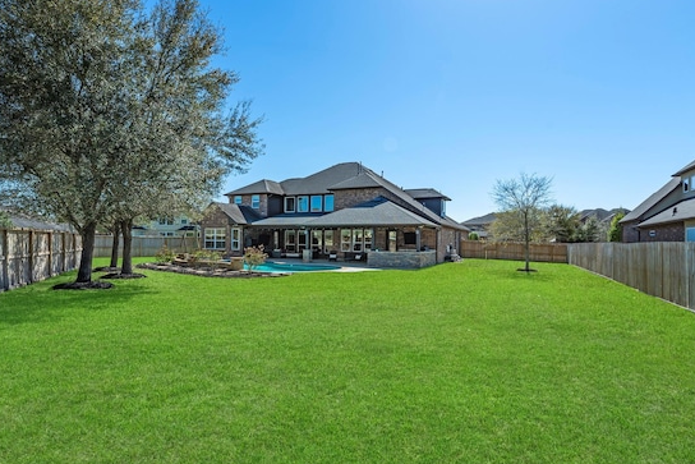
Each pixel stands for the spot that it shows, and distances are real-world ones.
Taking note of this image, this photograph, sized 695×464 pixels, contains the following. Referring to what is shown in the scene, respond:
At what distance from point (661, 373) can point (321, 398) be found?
4.65 metres

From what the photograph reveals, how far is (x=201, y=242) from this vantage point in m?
32.2

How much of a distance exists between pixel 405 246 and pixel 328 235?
581 centimetres

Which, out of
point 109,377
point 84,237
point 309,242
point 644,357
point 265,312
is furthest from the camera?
point 309,242

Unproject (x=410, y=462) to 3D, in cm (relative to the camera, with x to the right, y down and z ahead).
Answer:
(52, 190, 324)

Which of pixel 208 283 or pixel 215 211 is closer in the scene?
pixel 208 283

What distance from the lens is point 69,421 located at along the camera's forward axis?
12.9 ft

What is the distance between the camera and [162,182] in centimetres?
1339

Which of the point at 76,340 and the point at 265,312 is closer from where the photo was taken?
the point at 76,340

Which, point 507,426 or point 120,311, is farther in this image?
point 120,311

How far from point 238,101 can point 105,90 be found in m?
7.24

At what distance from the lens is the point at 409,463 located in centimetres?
322

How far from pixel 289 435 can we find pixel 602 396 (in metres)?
3.60

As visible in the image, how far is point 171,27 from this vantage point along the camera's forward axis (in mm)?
15787

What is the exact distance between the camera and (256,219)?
105 ft

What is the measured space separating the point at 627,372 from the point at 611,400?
4.17 feet

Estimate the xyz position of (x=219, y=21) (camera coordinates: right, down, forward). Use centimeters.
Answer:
(-533, -875, 1692)

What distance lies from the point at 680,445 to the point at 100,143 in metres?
14.5

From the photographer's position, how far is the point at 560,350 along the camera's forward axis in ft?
20.8

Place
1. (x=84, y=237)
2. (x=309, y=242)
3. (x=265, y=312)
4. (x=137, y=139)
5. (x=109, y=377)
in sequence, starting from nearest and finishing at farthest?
(x=109, y=377) < (x=265, y=312) < (x=137, y=139) < (x=84, y=237) < (x=309, y=242)

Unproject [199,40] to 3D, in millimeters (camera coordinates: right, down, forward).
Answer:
(-5948, -7715, 16409)

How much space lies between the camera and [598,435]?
3.67 metres

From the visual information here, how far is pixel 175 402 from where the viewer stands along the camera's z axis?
436cm
